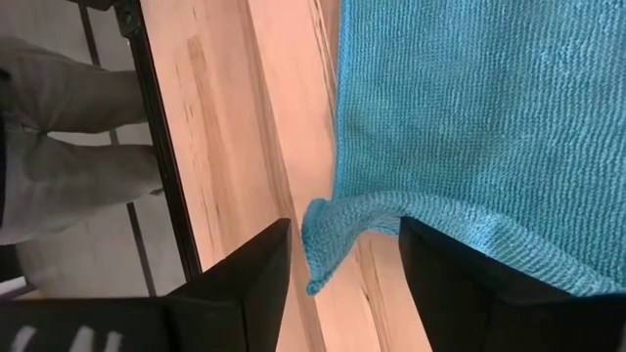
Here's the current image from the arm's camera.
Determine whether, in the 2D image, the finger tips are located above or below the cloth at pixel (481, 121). The finger tips appear below the cloth at pixel (481, 121) in the 2D image.
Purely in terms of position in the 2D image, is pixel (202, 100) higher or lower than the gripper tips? Pixel (202, 100) is higher in the 2D image.
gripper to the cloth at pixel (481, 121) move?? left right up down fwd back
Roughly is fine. Shift 0.06m to the right, 0.03m up and 0.04m forward.
